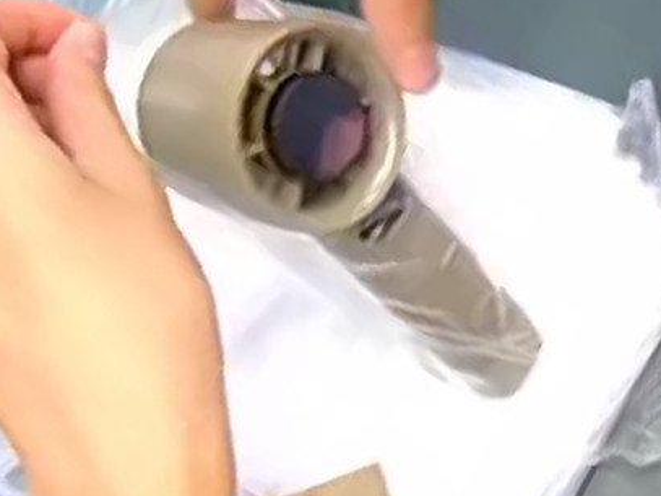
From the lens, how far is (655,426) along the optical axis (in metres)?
0.42

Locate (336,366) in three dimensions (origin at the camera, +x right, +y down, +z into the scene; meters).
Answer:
(0.002, 0.042, 0.449)

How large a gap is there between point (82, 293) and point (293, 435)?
17.4 cm

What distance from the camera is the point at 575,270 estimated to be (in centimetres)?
46.0

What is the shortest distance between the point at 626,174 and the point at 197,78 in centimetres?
17.6

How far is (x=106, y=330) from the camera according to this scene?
0.28 m

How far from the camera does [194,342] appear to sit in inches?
11.57

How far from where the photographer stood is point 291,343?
17.70 inches

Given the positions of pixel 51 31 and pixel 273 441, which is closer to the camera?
pixel 51 31

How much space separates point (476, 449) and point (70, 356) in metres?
0.20

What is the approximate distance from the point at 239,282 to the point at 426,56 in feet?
0.43

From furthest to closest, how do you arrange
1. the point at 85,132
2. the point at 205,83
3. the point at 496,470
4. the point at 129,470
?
1. the point at 496,470
2. the point at 205,83
3. the point at 85,132
4. the point at 129,470

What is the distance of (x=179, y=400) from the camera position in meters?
0.29

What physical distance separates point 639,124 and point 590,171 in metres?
0.03

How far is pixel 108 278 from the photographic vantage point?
0.951 feet

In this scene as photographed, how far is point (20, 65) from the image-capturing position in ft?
1.14

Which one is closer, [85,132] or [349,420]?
[85,132]

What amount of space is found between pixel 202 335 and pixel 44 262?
0.04 metres

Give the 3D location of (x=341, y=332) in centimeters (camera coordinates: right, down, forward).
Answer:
(0.4, 3.0, 44.9)

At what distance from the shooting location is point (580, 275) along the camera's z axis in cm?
45.9

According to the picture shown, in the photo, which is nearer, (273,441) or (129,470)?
(129,470)

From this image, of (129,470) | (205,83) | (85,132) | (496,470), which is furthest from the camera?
(496,470)

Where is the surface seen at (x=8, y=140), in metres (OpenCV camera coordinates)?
(-0.070, -0.023, 0.294)
